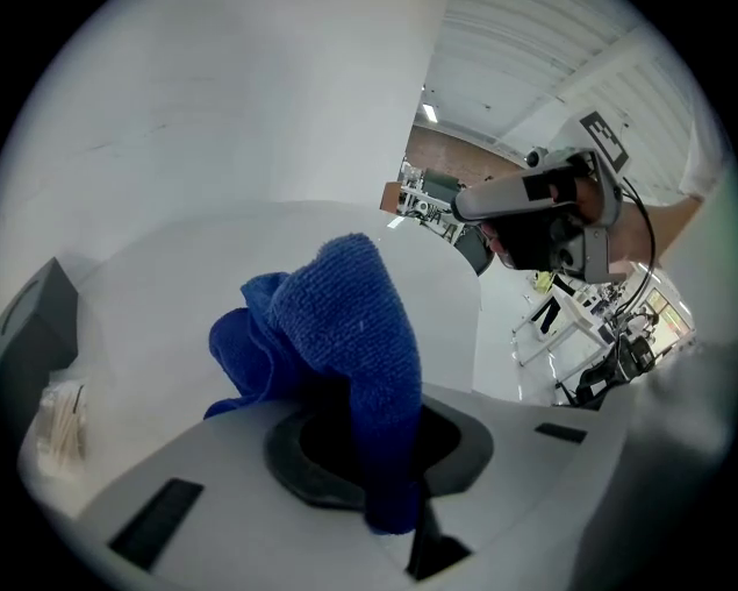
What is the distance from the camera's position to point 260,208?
0.299 meters

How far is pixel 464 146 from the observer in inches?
140.78

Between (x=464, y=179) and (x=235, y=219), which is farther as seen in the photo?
(x=464, y=179)

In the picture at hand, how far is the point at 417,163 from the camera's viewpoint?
4.352 meters

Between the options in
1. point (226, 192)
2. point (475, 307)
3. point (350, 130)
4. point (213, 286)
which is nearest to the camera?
point (213, 286)

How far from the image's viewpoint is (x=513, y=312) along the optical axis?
205.9 centimetres

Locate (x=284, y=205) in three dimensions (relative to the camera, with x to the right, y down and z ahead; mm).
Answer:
(-182, -193, 330)

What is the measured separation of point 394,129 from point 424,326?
1.230 m

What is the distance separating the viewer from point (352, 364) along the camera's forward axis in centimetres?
6.4

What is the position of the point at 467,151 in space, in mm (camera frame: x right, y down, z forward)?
(2715, -3954, 3608)

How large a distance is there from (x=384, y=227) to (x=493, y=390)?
5.577 feet

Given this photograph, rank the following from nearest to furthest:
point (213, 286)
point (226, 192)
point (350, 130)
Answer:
point (213, 286) < point (226, 192) < point (350, 130)

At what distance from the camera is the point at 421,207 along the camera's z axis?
328.4 centimetres

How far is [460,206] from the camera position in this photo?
0.124 meters

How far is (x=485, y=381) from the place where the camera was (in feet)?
4.249

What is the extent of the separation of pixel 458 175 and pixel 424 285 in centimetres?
560.7

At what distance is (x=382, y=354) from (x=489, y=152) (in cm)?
604.9

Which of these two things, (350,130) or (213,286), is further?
(350,130)

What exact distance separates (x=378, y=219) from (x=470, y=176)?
5450 mm

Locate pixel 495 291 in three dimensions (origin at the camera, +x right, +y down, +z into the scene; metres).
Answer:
(1.910, -0.056, 2.307)

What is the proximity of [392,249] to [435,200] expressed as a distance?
313.1cm

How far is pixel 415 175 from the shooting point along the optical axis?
2.907 meters

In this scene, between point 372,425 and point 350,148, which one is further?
point 350,148
